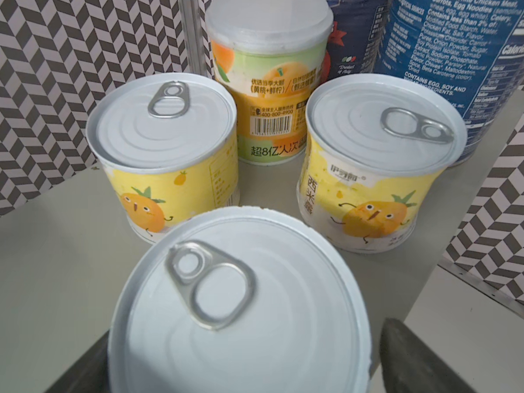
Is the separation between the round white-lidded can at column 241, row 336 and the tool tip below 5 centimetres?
yes
